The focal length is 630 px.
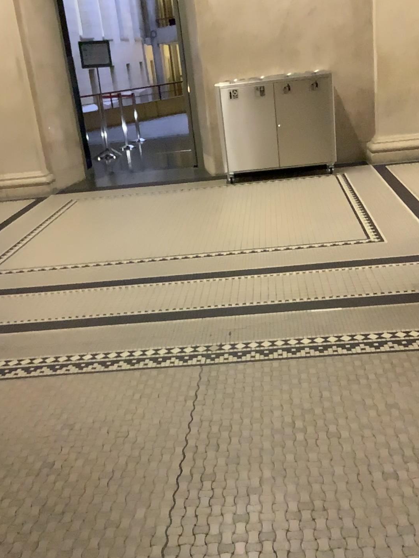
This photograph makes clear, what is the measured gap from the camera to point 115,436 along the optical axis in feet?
7.88

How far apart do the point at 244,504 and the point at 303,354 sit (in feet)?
3.33

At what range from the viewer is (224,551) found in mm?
1794

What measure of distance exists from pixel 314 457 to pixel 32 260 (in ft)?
10.2

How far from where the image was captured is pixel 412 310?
3159mm

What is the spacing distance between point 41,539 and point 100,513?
187 mm

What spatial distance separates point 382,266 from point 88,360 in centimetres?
185

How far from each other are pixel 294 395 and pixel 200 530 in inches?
31.5

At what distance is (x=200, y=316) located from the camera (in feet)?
11.2

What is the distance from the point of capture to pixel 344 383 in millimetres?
2566

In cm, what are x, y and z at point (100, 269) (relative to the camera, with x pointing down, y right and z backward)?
(-7, -74, -430)

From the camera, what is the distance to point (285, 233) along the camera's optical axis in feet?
15.3

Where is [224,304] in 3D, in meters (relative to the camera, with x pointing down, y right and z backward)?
(0.14, 0.08, -3.51)

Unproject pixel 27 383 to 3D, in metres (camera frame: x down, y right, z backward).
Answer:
(0.48, -0.83, -2.90)

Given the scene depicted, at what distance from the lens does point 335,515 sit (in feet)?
6.12

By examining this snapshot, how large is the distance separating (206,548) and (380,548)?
48 centimetres

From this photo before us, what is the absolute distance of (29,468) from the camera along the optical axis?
2.26 meters

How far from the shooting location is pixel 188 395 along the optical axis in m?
2.64
